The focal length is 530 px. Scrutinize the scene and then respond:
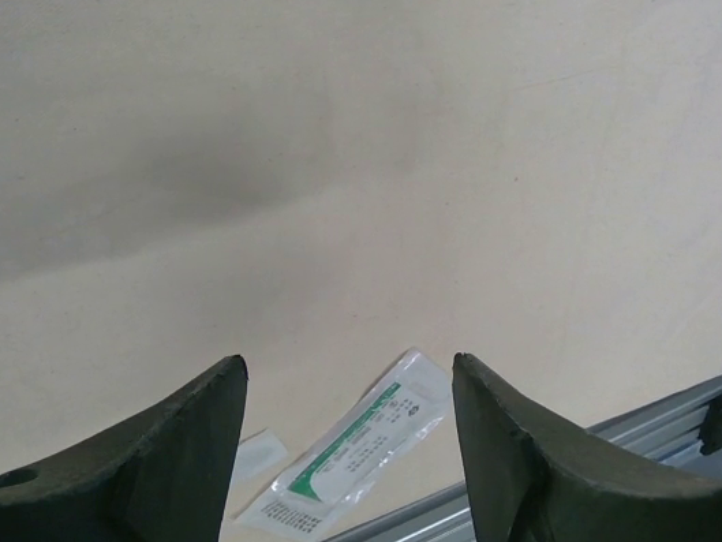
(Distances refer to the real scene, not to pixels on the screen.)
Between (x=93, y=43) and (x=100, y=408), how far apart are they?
0.443 feet

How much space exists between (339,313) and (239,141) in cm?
8.7

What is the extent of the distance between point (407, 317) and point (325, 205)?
2.90 inches

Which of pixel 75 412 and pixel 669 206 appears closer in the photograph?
pixel 75 412

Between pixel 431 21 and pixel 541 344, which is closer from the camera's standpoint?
pixel 431 21

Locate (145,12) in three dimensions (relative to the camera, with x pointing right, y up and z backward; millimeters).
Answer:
(-61, 73, -152)

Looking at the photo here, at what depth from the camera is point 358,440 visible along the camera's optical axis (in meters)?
0.27

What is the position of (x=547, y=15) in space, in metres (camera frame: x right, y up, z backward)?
(0.071, 0.097, -0.199)

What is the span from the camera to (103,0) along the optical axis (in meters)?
0.15

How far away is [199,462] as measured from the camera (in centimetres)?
10.7

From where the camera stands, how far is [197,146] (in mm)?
175

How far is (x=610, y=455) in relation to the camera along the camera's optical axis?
7.8cm

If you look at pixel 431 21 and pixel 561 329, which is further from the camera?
pixel 561 329

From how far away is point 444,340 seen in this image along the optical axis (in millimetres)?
266

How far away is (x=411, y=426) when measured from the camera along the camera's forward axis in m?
0.29

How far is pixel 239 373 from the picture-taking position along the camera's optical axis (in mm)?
140

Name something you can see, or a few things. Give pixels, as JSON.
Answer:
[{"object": "small clear plastic pouch", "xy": [358, 448]}]

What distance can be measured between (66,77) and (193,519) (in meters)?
0.12
